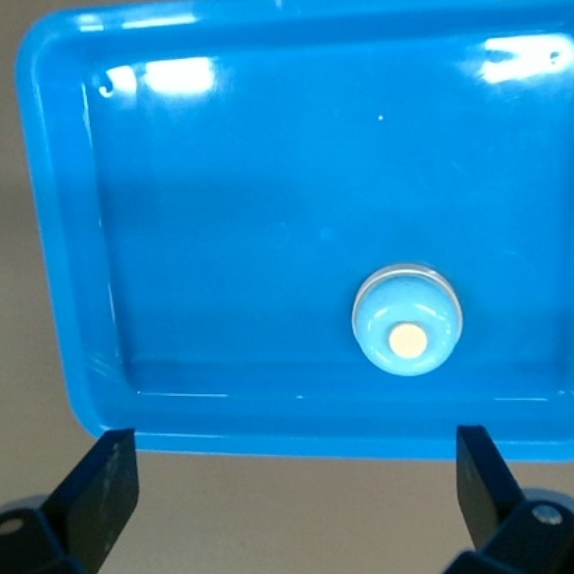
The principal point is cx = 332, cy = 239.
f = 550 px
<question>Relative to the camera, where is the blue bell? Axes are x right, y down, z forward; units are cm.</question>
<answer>(4.0, 4.5, 29.3)</answer>
